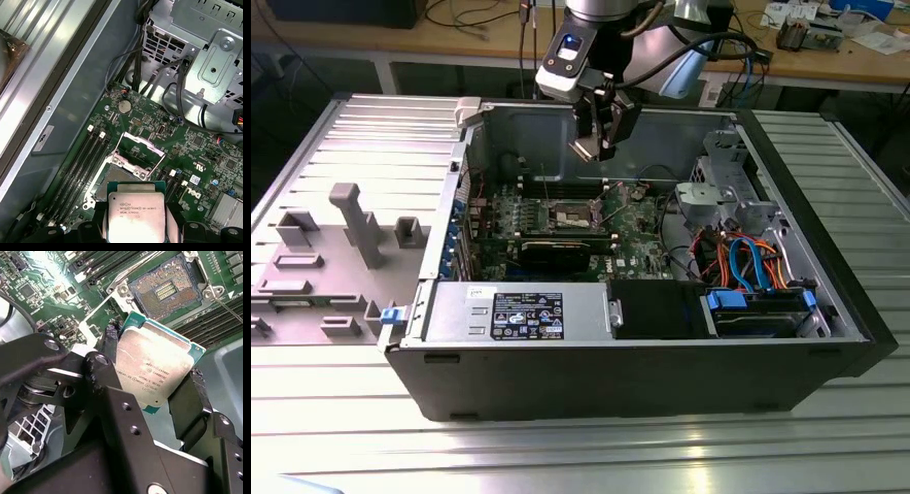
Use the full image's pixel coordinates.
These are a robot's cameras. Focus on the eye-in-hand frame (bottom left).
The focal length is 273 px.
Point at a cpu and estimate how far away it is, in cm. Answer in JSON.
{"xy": [152, 370], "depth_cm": 14.8}
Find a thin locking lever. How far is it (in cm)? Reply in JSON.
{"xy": [235, 312], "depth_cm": 28.6}
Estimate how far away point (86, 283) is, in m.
0.256
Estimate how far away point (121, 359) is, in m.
0.144
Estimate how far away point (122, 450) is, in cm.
7.0
